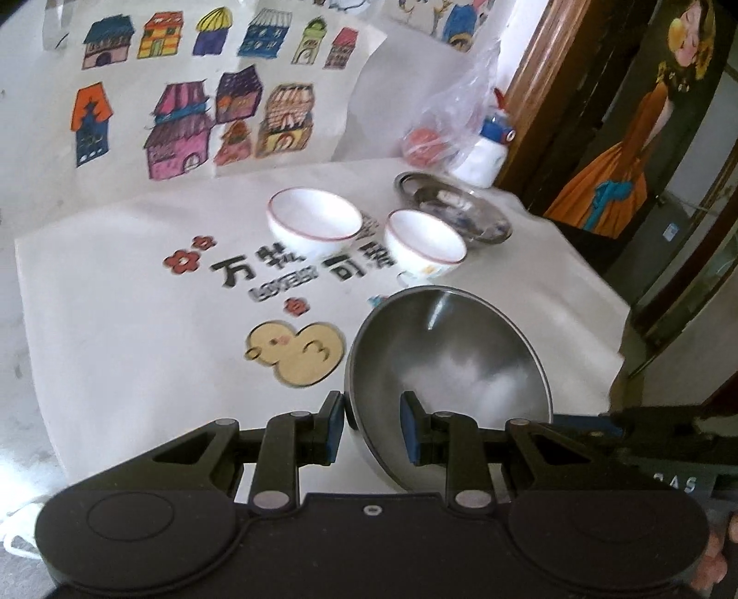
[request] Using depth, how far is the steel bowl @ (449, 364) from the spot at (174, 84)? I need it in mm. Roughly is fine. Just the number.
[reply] 350
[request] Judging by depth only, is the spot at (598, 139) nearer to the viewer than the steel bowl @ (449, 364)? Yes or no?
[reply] No.
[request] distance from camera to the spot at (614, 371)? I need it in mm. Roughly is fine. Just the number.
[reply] 341
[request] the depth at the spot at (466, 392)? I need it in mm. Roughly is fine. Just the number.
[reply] 192
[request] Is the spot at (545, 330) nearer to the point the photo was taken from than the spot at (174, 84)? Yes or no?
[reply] No.
